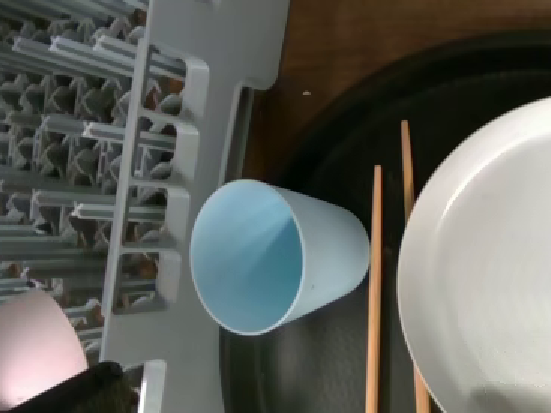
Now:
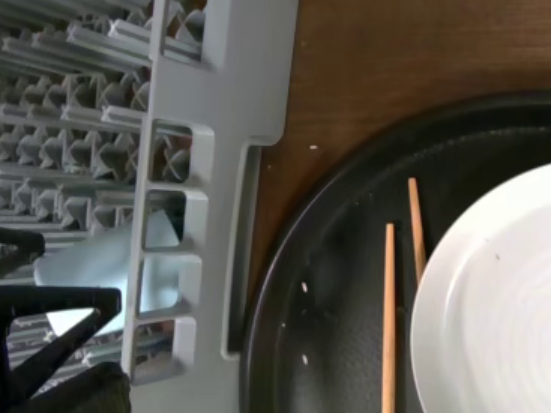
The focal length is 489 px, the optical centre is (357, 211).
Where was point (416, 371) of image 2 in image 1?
[402, 311]
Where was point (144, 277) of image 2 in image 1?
[132, 207]
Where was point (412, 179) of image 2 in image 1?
[404, 122]
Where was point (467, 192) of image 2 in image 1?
[459, 134]
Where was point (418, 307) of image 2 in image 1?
[404, 247]
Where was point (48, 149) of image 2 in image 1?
[29, 95]
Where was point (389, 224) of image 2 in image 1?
[377, 166]
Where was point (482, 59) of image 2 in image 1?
[479, 5]
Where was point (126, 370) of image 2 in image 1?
[109, 297]
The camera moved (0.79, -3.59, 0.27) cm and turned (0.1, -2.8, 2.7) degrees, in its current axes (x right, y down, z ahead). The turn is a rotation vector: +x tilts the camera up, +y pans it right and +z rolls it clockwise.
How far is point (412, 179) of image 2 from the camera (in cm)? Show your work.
Match in image 1: (404, 122)
Lens distortion: small
Corrected for the turn = (404, 122) rotated by (-0.1, 2.8, -2.7) degrees = (424, 120)
Shift in y = 120 - 179 = -59 px
Pixels from centre = 120 - 211 = -91 px
Depth = (focal length * move down - pixels from centre * move ahead) / shift = (489 * (-3.59) - (-91) * 0.27) / (-59) = (-1755.51 - (-24.57)) / (-59) = -1730.94 / (-59) = 29.3 cm
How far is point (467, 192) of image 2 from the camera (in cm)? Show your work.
Match in image 1: (459, 134)
Lens distortion: small
Corrected for the turn = (459, 134) rotated by (-0.1, 2.8, -2.7) degrees = (480, 129)
Shift in y = 129 - 192 = -63 px
Pixels from centre = 129 - 211 = -82 px
Depth = (focal length * move down - pixels from centre * move ahead) / shift = (489 * (-3.59) - (-82) * 0.27) / (-63) = (-1755.51 - (-22.14)) / (-63) = -1733.37 / (-63) = 27.5 cm
